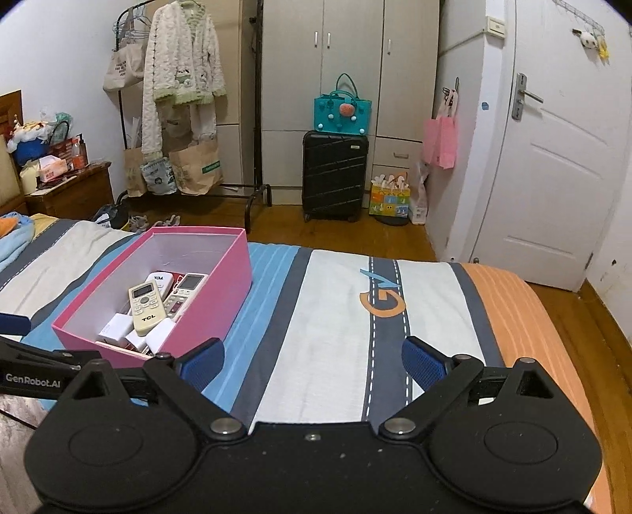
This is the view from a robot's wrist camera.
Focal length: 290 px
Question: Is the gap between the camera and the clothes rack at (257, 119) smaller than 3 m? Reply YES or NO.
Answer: YES

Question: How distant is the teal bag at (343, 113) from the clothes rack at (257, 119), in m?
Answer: 0.54

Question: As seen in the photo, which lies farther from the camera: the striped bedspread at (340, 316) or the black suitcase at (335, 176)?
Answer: black suitcase

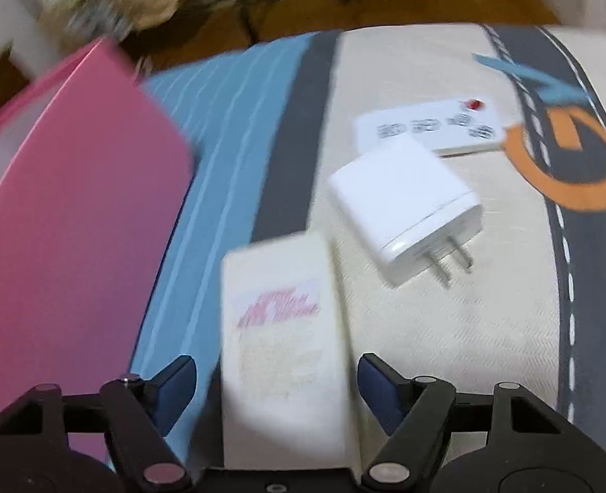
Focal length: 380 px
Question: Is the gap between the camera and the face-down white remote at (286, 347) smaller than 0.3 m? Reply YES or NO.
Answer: YES

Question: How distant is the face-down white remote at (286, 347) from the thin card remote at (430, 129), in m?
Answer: 0.13

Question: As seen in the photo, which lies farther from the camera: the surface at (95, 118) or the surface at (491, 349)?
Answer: surface at (95, 118)

